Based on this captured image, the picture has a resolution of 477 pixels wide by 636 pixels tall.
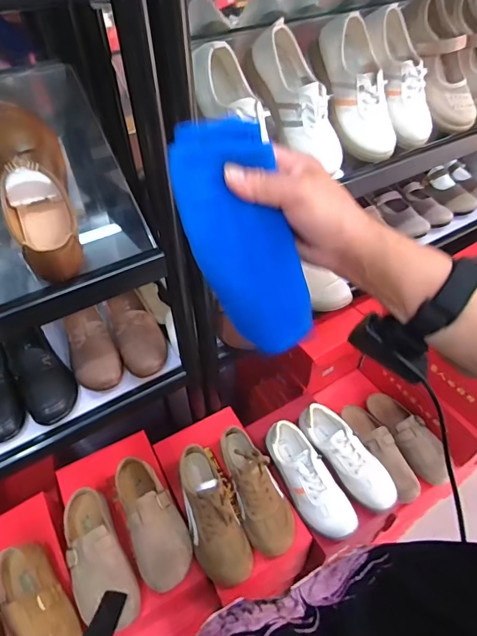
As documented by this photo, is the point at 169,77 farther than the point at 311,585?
Yes

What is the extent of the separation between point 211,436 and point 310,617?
0.585 m

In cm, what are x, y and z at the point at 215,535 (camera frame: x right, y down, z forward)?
(-3.7, 35.4, 66.8)

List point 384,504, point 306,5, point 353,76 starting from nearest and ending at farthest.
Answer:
point 353,76 < point 384,504 < point 306,5

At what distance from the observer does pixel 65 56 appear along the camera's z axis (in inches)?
23.31

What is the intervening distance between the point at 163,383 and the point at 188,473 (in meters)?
0.186

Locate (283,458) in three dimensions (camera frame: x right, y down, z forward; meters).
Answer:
(0.088, 0.273, 0.799)

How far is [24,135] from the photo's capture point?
52.9 cm

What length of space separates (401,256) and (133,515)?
601mm

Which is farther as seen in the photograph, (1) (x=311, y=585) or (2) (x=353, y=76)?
(2) (x=353, y=76)

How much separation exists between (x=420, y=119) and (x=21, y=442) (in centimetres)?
86.6

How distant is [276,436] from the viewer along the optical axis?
2.593ft

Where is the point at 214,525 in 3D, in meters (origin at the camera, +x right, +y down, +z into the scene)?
(-0.039, 0.342, 0.678)

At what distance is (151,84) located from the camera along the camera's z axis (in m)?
0.409

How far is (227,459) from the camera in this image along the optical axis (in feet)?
2.572

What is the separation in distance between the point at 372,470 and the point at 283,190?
62.5 cm

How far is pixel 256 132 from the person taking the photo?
0.293 metres

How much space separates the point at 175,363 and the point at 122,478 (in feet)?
0.767

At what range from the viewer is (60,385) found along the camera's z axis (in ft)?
2.301

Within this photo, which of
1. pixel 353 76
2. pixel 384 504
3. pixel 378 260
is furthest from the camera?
pixel 384 504

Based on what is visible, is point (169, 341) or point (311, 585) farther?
point (169, 341)

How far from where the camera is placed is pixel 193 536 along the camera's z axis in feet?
2.295

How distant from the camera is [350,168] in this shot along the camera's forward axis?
76.1cm
